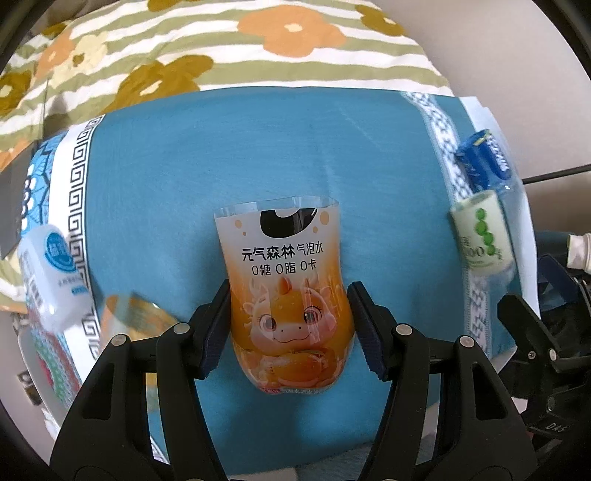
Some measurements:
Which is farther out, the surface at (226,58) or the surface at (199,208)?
The surface at (226,58).
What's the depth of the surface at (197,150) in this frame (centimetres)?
17.7 cm.
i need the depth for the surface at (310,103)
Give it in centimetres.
20.6 cm.
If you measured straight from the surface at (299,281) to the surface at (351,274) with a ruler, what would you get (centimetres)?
12.1 cm.
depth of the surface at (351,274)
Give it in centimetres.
19.0 cm.
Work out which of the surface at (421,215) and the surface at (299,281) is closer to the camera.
The surface at (299,281).
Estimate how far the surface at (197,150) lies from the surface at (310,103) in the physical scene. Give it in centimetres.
12.0 cm.
